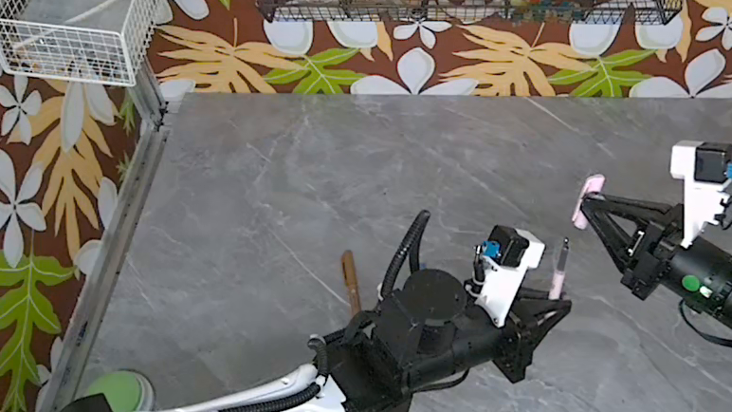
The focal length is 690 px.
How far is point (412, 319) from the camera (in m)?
0.578
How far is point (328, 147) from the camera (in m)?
1.182
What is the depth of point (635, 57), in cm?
119.2
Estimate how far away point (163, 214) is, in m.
1.098
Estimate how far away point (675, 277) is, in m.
0.625
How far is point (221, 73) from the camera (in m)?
1.223
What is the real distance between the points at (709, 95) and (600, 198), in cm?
67.1
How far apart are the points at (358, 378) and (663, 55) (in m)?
0.829
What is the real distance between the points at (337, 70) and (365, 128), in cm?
11.2
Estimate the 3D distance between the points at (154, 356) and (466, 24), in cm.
68.1
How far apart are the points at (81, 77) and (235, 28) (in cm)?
34.7
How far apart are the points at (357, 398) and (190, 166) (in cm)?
69.5
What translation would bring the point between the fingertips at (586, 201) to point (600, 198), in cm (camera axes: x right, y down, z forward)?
1.3, -0.3, -0.5
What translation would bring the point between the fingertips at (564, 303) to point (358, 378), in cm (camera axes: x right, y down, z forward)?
-20.3, 4.0, -14.3
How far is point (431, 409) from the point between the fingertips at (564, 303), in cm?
26.1
